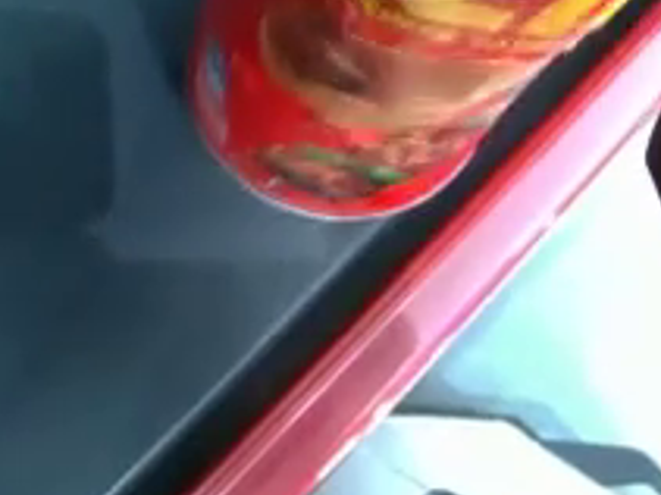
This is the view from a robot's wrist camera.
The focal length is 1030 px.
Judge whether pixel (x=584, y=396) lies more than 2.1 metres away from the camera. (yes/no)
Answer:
No
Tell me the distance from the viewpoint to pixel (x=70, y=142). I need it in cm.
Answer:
Roughly 23 centimetres
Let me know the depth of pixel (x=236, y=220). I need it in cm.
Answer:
Roughly 23 centimetres
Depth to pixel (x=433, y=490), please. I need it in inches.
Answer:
Roughly 41 inches
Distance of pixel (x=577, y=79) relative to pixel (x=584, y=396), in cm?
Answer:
Roughly 100 centimetres
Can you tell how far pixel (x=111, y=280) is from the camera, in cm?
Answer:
Roughly 22 centimetres
